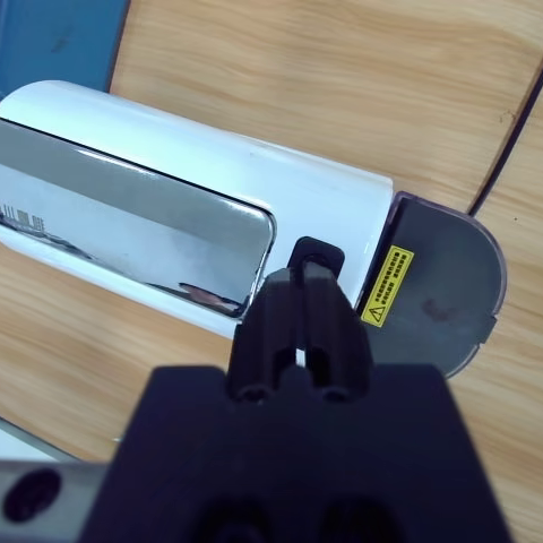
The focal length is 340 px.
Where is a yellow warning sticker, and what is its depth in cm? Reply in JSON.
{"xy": [387, 286], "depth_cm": 18.2}
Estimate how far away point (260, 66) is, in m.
0.326
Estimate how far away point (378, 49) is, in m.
0.303
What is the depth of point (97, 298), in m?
0.425
